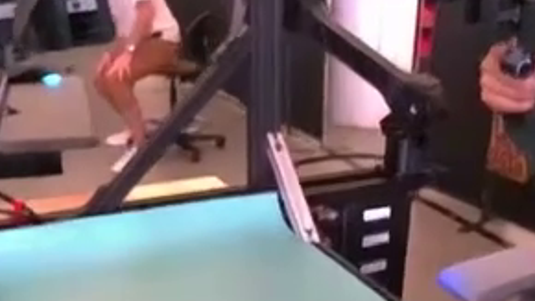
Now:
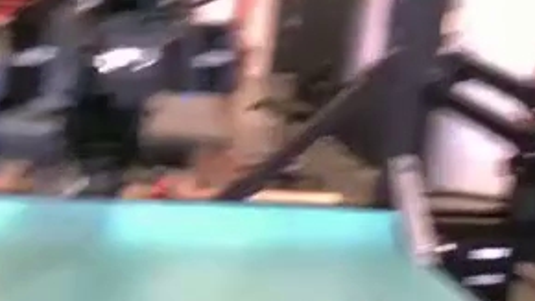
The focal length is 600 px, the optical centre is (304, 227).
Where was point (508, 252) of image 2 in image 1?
[389, 210]
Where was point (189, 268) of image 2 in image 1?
[59, 297]
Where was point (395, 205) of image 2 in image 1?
[276, 183]
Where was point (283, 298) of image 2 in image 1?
out of view
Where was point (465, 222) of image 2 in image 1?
[345, 188]
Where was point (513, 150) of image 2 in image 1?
[384, 108]
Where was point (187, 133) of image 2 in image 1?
[49, 141]
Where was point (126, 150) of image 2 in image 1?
out of view
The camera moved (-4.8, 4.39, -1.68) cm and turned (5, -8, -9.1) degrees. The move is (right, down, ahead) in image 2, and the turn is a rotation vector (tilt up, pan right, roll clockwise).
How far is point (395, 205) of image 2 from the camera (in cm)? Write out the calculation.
In image 1: (276, 183)
Lens distortion: small
Corrected for the turn = (276, 183) rotated by (-5, 8, 9.1) degrees = (363, 238)
Shift in y = 238 - 205 = 33 px
Pixels from centre = 238 - 227 = 11 px
Depth = (focal length × move down - pixels from centre × move ahead) / shift = (600 × 4.39 - 11 × (-1.68)) / 33 = (2634 - (-18.48)) / 33 = 2652.48 / 33 = 80.4 cm
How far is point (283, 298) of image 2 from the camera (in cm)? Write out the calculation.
In image 1: out of view, so can't triangulate
Depth ≈ 57.4 cm
